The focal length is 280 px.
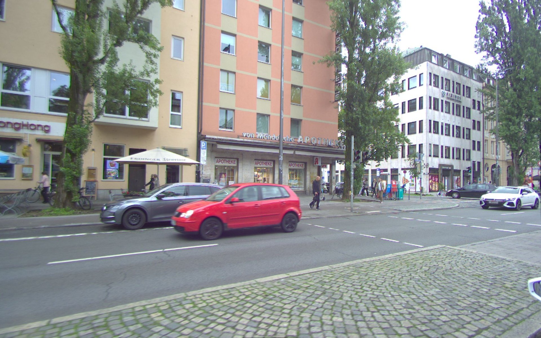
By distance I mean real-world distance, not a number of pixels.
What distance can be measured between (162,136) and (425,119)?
119 ft

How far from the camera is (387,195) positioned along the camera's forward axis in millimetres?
23152

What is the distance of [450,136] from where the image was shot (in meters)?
43.0

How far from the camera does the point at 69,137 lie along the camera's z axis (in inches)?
472

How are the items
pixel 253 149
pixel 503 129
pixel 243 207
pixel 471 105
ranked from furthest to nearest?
pixel 471 105
pixel 503 129
pixel 253 149
pixel 243 207

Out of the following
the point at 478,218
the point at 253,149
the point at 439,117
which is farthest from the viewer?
the point at 439,117

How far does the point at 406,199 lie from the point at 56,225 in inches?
842

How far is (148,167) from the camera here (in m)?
18.8

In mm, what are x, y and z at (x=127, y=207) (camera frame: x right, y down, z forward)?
(-4466, 1081, 8562)

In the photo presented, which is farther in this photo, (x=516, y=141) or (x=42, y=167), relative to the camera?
(x=516, y=141)

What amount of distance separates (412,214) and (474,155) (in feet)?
144

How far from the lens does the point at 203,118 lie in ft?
67.4

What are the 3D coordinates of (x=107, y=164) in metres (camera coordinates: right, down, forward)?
(-10.61, -0.37, 17.79)

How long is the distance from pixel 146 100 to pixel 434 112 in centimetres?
4065

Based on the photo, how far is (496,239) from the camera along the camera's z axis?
714 centimetres

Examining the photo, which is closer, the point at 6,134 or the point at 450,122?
the point at 6,134

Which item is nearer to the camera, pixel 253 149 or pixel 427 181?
pixel 253 149

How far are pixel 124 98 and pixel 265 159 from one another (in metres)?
12.0

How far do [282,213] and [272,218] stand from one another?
0.37 metres

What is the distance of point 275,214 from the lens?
8129 mm

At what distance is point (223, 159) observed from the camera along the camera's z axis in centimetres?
2175

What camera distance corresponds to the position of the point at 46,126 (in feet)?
52.7

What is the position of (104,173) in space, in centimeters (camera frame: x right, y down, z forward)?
(-1068, 13, 1764)
